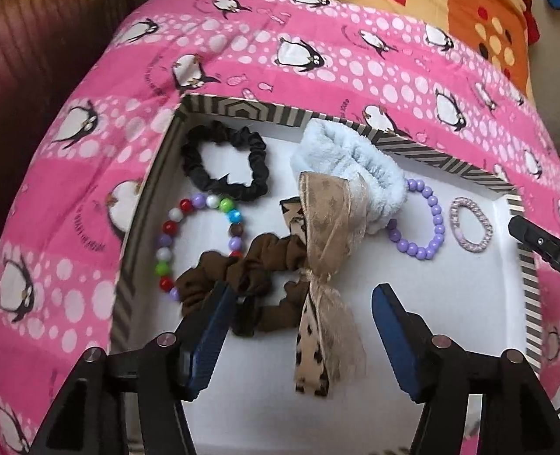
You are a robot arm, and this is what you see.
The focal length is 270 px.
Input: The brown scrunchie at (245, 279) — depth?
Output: Roughly 14.1 centimetres from the viewpoint.
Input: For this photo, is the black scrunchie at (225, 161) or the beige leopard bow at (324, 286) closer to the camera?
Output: The beige leopard bow, by the look of it.
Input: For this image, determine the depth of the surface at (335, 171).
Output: 15.7 centimetres.
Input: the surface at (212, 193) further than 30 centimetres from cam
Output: no
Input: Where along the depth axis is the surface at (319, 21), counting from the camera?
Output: About 26.2 centimetres from the camera.
